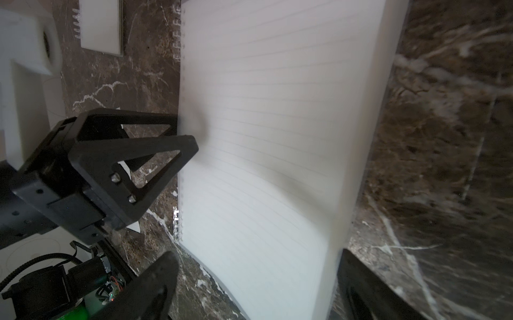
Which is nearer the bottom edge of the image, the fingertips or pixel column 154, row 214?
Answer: the fingertips
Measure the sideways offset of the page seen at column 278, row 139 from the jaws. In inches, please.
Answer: 0.7 inches right
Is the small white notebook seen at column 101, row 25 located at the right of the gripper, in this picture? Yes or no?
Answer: no
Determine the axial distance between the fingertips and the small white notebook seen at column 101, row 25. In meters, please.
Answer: 0.273 meters
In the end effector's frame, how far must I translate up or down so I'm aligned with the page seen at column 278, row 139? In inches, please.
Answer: 1.5 inches up
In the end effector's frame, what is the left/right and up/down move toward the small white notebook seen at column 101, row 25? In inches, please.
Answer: 9.5 inches left; 5.4 inches up
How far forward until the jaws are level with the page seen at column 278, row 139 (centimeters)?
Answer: 6.8 centimeters
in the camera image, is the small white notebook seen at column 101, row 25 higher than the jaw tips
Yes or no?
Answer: yes
